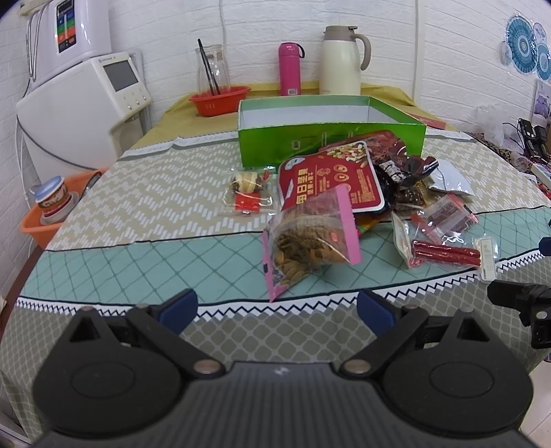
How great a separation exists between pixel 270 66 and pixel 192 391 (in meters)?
0.866

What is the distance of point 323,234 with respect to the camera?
17.8 cm

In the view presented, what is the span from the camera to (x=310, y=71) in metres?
0.725

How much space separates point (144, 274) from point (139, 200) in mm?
142

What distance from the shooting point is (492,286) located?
13.3 cm

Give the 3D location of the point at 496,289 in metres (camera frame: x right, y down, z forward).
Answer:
(0.147, 0.042, 0.129)

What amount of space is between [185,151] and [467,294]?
18.97 inches

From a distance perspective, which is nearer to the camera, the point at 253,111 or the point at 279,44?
the point at 253,111

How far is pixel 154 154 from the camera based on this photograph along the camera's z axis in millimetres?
455

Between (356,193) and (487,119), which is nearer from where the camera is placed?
(356,193)

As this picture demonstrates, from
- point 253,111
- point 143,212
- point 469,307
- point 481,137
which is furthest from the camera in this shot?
point 481,137

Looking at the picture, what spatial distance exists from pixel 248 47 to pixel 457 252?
80.0 cm

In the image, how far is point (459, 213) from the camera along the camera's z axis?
0.248 meters

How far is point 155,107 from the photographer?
743mm

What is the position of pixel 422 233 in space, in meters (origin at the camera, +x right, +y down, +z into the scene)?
(0.142, 0.004, 0.237)

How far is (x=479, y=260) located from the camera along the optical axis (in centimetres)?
19.7

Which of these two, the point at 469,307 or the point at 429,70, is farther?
the point at 429,70

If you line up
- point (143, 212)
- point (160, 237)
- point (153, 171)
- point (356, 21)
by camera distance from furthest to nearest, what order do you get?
point (356, 21) → point (153, 171) → point (143, 212) → point (160, 237)

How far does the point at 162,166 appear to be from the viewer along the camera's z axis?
1.311 ft

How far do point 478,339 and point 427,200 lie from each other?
9.66 inches

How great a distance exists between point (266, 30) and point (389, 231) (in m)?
0.749

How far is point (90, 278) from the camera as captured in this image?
20.9 cm

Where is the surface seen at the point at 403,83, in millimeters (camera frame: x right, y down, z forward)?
(433, -528, 751)
